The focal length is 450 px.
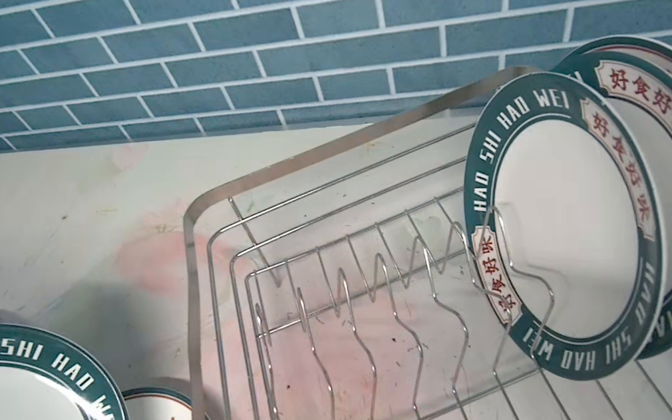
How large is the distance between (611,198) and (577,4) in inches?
11.12

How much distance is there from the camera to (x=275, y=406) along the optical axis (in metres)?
0.359

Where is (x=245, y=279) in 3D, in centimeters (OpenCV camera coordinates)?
(-8.8, 6.7, 44.6)

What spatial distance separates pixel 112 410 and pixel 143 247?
0.228 m

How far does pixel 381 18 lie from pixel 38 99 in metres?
0.499

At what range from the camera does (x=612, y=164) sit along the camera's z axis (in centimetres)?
23.6

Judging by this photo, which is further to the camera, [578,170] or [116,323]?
[116,323]

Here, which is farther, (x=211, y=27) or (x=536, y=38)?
(x=211, y=27)

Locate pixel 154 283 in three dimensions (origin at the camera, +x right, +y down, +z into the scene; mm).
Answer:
(-188, 74, 474)

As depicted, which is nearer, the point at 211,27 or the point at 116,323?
the point at 116,323

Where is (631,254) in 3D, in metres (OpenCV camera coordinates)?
(0.159, 0.023, 0.233)

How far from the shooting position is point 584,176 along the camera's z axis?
261mm

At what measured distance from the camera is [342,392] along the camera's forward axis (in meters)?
0.354

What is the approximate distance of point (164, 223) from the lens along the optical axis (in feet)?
1.726

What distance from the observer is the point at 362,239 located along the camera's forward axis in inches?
17.39

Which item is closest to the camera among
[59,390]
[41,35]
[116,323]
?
[59,390]

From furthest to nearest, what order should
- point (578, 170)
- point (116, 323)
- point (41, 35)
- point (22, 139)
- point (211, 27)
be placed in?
point (22, 139) > point (41, 35) > point (211, 27) > point (116, 323) > point (578, 170)

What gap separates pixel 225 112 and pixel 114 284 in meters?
0.256

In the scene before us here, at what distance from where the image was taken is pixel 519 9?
17.97 inches

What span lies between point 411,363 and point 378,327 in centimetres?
4.1

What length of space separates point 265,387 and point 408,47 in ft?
1.195

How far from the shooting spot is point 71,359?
30.5cm

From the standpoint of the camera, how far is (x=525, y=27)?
18.46 inches
